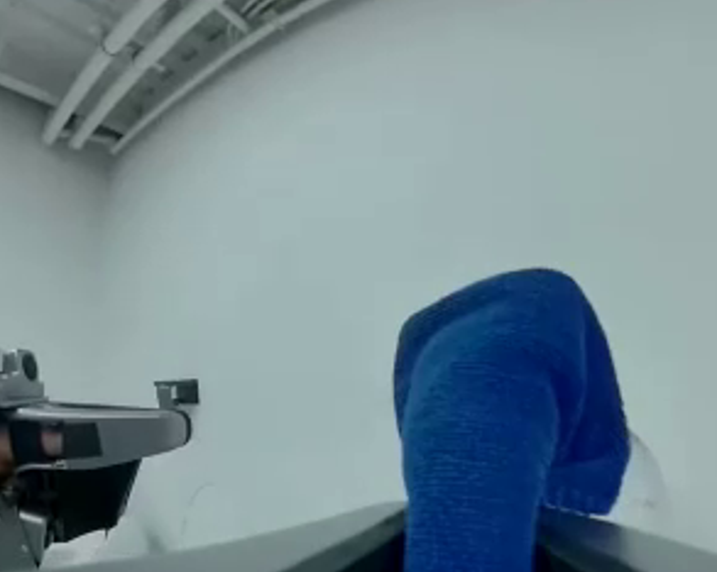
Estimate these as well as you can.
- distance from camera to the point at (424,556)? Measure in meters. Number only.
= 0.070
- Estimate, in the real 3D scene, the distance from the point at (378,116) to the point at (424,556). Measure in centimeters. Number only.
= 122.3
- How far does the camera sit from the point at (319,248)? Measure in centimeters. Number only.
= 117.7
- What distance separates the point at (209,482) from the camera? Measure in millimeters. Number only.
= 1365
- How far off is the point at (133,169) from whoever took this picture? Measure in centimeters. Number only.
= 213.2
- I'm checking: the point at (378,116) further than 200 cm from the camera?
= no
